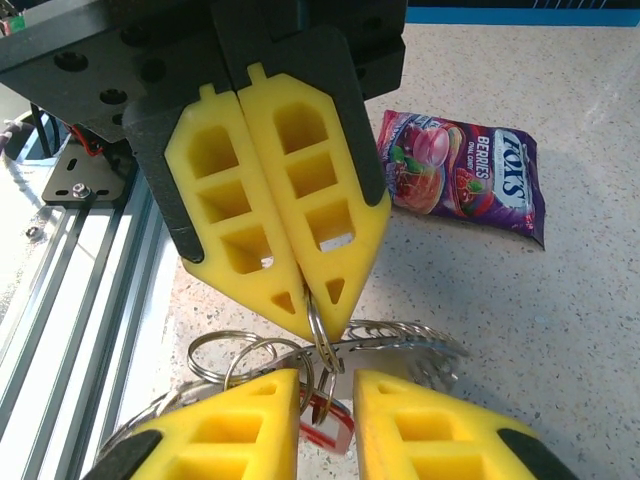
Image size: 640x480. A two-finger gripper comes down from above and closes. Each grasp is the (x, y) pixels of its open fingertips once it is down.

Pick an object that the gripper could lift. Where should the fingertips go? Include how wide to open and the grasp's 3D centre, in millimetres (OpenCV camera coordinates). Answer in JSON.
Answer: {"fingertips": [[195, 329], [222, 363]], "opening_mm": 33, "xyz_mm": [-78, 71, 272]}

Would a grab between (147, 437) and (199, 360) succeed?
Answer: No

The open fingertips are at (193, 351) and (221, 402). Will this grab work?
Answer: No

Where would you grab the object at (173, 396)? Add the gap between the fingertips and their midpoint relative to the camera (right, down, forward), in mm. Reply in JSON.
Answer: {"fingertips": [[163, 360], [186, 437]], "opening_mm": 54, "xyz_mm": [-95, 99, 252]}

